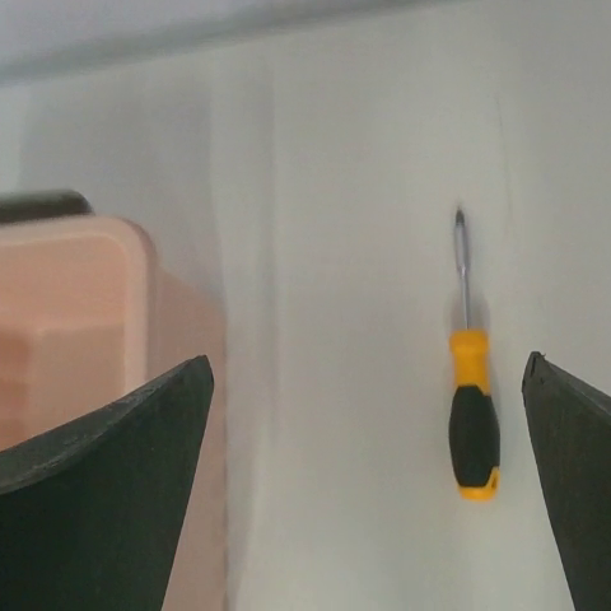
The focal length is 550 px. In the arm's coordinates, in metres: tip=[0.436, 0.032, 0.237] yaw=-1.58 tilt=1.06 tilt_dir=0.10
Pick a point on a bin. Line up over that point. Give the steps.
Bin: pixel (21, 345)
Going straight down, the gripper lands at: (433, 381)
Error right in the image ≈ -0.314 m
Error up in the image ≈ 0.029 m
Image right, in the arm's axes = (cos(yaw), sin(yaw)) = (cos(-1.58), sin(-1.58)) = (-0.009, -1.000)
Image up, in the arm's axes = (-sin(yaw), cos(yaw)) = (1.000, -0.009)
Move = error right × image right + error up × image up = -0.314 × (-0.009, -1.000) + 0.029 × (1.000, -0.009) = (0.032, 0.314) m
Target = tip + move = (0.436, 0.032) + (0.032, 0.314) = (0.468, 0.346) m
Length of the move = √(0.032² + 0.314²) = 0.316 m
Already lined up (within 0.02 m)? 0.316 ≥ 0.02, so no
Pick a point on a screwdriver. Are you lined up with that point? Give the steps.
Screwdriver: pixel (471, 407)
Going straight down, the gripper lands at: (433, 381)
Error right in the image ≈ 0.025 m
Error up in the image ≈ -0.017 m
Image right, in the arm's axes = (cos(yaw), sin(yaw)) = (cos(-1.58), sin(-1.58)) = (-0.009, -1.000)
Image up, in the arm's axes = (-sin(yaw), cos(yaw)) = (1.000, -0.009)
Move = error right × image right + error up × image up = 0.025 × (-0.009, -1.000) + (-0.017) × (1.000, -0.009) = (-0.017, -0.025) m
Target = tip + move = (0.436, 0.032) + (-0.017, -0.025) = (0.419, 0.007) m
Length of the move = √((-0.017)² + (-0.025)²) = 0.030 m
Lined up (within 0.02 m)? 0.030 ≥ 0.02, so no
